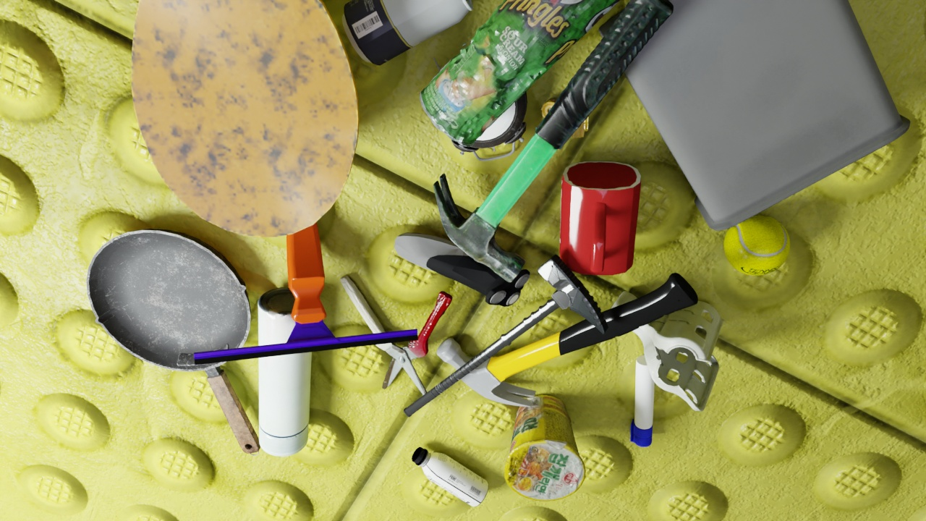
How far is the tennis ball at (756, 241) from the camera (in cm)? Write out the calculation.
Edges: (723, 245), (789, 245)
Physical span across the line of sight ~ 7.2 cm
Span in the image = 789 - 723 = 66 px
Focal length ~ 660 px
Depth = focal length * physical span / span in the image = 660 * 7.2 / 66 = 72.0 cm
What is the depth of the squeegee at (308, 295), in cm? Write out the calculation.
Edges: (177, 361), (417, 334)
Physical span across the line of sight ~ 27.7 cm
Span in the image = sqrt((417 - 177)**2 + (361 - 334)**2) = 242 px
Depth = focal length * physical span / span in the image = 660 * 27.7 / 242 = 75.5 cm
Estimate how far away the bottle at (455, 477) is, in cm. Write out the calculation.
Edges: (413, 452), (485, 497)
Physical span across the line of sight ~ 11.8 cm
Span in the image = sqrt((485 - 413)**2 + (497 - 452)**2) = 85 px
Depth = focal length * physical span / span in the image = 660 * 11.8 / 85 = 91.6 cm
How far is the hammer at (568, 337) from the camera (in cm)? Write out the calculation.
Edges: (480, 395), (696, 295)
Physical span across the line of sight ~ 27.3 cm
Span in the image = sqrt((696 - 480)**2 + (395 - 295)**2) = 238 px
Depth = focal length * physical span / span in the image = 660 * 27.3 / 238 = 75.7 cm
